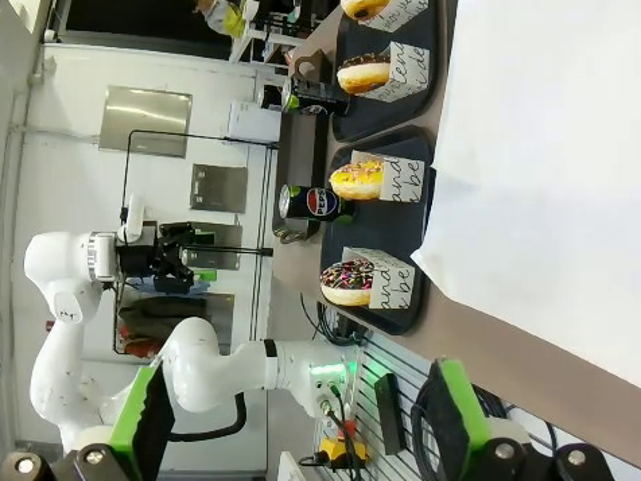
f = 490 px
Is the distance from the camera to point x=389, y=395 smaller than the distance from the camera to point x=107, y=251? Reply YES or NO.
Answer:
NO
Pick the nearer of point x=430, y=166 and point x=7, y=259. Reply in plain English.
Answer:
Comparing how far point x=430, y=166 and point x=7, y=259 are from the camera, the nearer is point x=430, y=166.
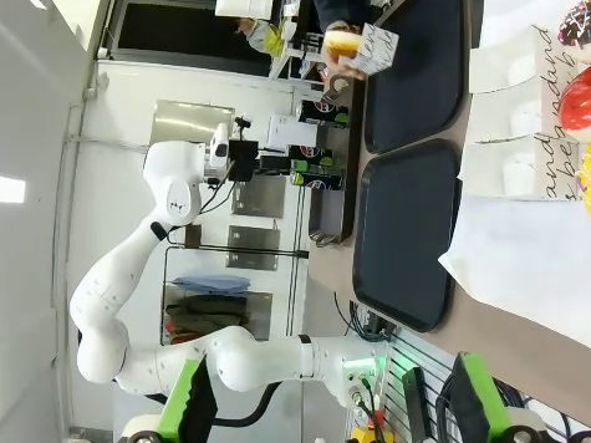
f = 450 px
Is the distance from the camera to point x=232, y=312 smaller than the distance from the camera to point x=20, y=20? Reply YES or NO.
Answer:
NO
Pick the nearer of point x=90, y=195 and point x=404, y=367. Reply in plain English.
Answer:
Comparing how far point x=90, y=195 and point x=404, y=367 are from the camera, the nearer is point x=404, y=367.
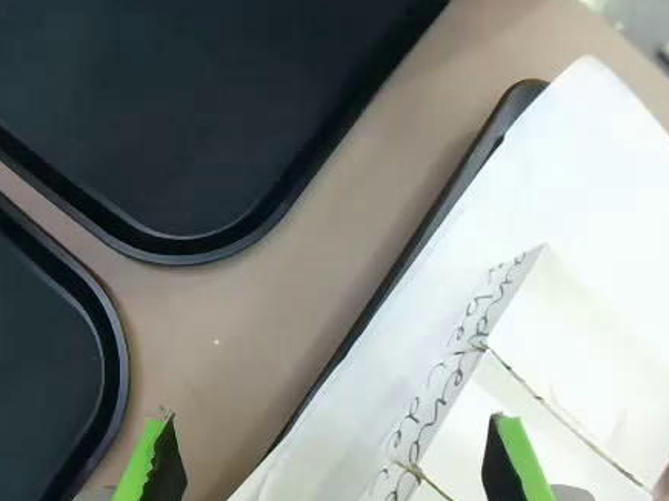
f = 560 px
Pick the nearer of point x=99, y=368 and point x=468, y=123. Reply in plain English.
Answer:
Comparing how far point x=99, y=368 and point x=468, y=123 are from the camera, the nearer is point x=99, y=368.
